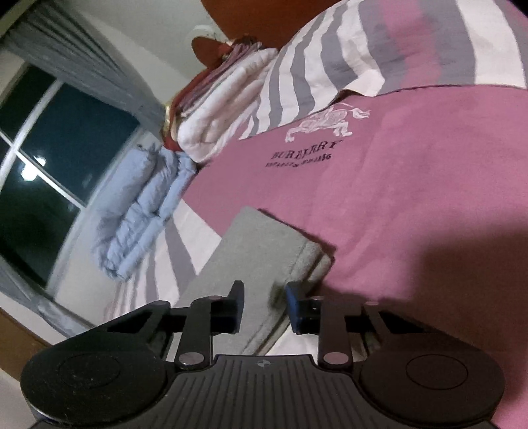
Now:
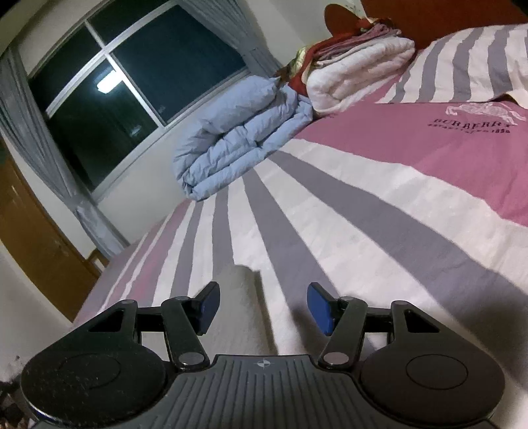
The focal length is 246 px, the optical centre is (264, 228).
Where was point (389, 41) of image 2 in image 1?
[250, 60]
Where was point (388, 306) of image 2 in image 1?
hidden
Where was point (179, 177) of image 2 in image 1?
[101, 266]
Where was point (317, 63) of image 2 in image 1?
[181, 115]
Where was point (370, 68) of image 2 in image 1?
[235, 97]
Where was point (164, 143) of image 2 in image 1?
[91, 224]
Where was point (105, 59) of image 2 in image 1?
[16, 157]
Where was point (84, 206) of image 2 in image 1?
[43, 304]
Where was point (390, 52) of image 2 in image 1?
[253, 71]
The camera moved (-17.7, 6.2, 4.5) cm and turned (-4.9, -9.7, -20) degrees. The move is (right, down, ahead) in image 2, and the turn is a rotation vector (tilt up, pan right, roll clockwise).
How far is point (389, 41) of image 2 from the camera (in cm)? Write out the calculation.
Match in image 1: (250, 60)
Lens distortion: too large to triangulate
Estimated depth ≈ 62.7 cm
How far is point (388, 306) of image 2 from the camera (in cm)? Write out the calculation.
Match in image 1: hidden, so can't triangulate
Estimated depth ≈ 16.2 cm
